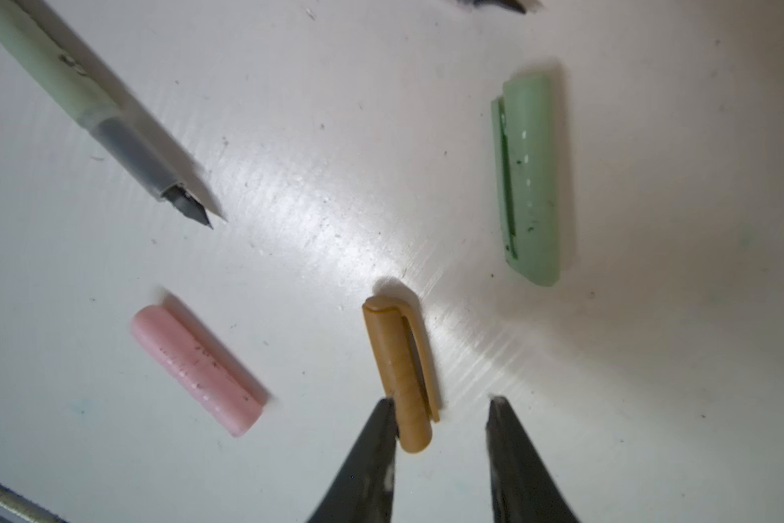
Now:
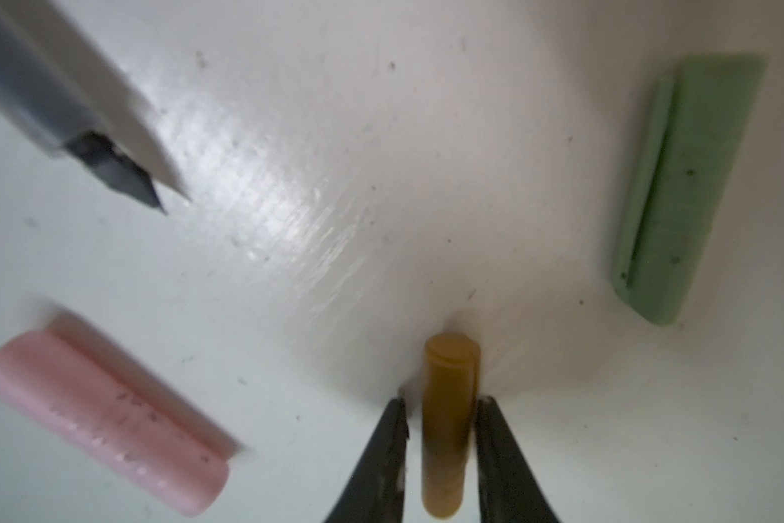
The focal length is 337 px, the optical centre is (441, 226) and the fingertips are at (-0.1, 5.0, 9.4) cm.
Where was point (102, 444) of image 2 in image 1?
[185, 375]
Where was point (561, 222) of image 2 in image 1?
[456, 212]
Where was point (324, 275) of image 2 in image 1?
[305, 263]
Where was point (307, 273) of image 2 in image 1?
[295, 262]
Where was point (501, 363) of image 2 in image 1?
[441, 327]
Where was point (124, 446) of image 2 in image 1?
[197, 378]
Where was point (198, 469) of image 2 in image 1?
[241, 404]
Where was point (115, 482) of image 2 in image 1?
[198, 418]
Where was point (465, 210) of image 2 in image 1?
[385, 210]
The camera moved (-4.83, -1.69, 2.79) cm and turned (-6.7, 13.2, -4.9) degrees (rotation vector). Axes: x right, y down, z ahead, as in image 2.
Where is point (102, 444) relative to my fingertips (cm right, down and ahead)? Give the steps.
In image 1: (185, 375)
Lens distortion: small
Without the rotation = (185, 375) rotated by (6.7, -13.2, 4.9) degrees = (37, 330)
Disparity in y = 330 - 444 = -114 px
Pixels from centre = 330 - 226 = 104 px
Depth = (focal length × move down - pixels from centre × move ahead) / disparity = (337 × (-1.69) - 104 × 2.79) / (-114) = (-569.53 - 290.16) / (-114) = -859.69 / (-114) = 7.5 cm
Right of the camera ≈ -7.6 cm
Down from the camera ≈ 4.6 cm
Offset = (right, down, depth) - fingertips = (-7.6, 4.6, 7.5) - (-0.1, 5.0, 9.4) = (-7.5, -0.4, -1.9) cm
Between the fingers? no
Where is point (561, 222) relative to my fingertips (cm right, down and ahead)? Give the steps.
In image 1: (456, 212)
Lens distortion: small
Without the rotation = (456, 212) rotated by (6.7, -13.2, 4.9) degrees = (380, 169)
Disparity in x = 380 - 561 = -181 px
Pixels from centre = 380 - 441 = -61 px
Depth = (focal length × move right - pixels from centre × move ahead) / disparity = (337 × (-4.83) - (-61) × 2.79) / (-181) = (-1627.71 - (-170.19)) / (-181) = -1457.52 / (-181) = 8.1 cm
Right of the camera = (x - centre x) × depth / focal length = (561 - 441) × 8.1 / 337 = 2.9 cm
Down from the camera = (y - centre y) × depth / focal length = (222 - 226) × 8.1 / 337 = -0.1 cm
Offset = (right, down, depth) - fingertips = (2.9, -0.1, 8.1) - (-0.1, 5.0, 9.4) = (3.0, -5.1, -1.3) cm
Between the fingers? no
